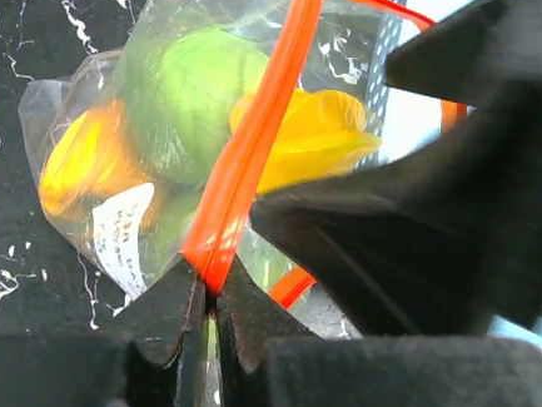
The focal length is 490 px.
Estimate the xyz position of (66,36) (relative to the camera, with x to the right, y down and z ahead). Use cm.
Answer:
(-15.3, -12.5, 35.0)

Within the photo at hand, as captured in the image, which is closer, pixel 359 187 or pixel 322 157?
pixel 359 187

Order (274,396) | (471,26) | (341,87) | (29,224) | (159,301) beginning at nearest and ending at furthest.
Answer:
(274,396) → (159,301) → (471,26) → (29,224) → (341,87)

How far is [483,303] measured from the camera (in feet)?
0.36

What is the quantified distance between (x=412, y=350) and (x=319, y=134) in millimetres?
186

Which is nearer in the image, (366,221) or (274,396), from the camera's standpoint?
(274,396)

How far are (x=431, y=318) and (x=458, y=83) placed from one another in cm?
10.4

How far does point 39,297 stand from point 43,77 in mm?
160

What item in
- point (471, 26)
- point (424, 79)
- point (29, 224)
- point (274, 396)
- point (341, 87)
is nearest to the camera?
point (274, 396)

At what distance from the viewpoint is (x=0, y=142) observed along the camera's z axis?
33.3 centimetres

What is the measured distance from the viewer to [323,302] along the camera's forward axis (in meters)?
0.36

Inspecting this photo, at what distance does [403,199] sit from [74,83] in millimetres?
299

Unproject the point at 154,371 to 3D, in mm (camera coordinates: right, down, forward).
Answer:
(-10, 14, 42)

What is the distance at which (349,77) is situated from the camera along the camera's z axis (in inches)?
15.27

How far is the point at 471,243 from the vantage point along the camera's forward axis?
0.10 meters

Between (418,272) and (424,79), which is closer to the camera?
(418,272)

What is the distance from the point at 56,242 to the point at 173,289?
0.27 meters

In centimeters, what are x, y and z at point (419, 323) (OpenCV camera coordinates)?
(3.6, 2.9, 12.5)

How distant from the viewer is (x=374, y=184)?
0.367 feet

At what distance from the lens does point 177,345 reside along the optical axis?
0.226 ft

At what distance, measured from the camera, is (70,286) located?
13.13 inches

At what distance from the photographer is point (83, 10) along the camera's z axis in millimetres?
355
